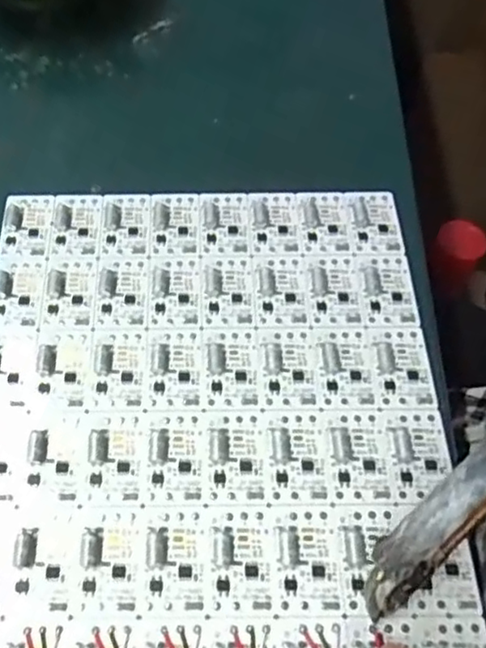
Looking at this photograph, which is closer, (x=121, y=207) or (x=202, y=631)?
(x=202, y=631)

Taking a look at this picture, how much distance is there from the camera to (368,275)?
1.043 feet

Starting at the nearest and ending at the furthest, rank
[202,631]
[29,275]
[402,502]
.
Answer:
[202,631] → [402,502] → [29,275]

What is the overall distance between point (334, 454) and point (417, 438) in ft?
0.124

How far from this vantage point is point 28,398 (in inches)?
10.85

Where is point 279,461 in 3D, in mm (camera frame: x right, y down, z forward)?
(15, 57, 273)

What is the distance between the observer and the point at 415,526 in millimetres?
226

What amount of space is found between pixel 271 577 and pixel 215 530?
0.027 metres

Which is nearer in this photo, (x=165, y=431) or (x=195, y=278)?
(x=165, y=431)

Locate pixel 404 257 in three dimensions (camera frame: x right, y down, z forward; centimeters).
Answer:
(8.0, -3.3, 32.4)

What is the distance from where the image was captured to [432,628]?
25.0cm

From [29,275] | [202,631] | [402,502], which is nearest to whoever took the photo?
[202,631]

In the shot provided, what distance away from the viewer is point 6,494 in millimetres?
256

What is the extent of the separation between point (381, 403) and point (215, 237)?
114 mm

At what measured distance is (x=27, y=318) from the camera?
0.293 metres

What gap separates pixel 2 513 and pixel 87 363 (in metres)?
0.072

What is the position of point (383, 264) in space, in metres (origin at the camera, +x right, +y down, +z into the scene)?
(0.069, -0.030, 0.322)

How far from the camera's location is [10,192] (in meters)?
0.327

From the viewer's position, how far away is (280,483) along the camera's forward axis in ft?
0.884

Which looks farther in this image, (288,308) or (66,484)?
(288,308)

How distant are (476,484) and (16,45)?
35.2 centimetres

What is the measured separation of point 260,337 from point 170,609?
121 mm

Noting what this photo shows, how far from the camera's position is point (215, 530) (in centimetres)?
25.8
